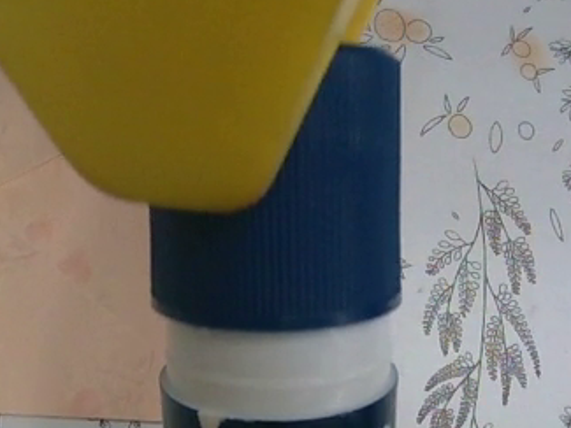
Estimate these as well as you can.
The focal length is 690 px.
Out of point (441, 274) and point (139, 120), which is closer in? Point (139, 120).
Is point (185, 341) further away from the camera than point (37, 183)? No.
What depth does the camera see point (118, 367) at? Around 7.1 in.
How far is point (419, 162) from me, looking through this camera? Around 8.6 in.
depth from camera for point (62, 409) Around 6.9 in.
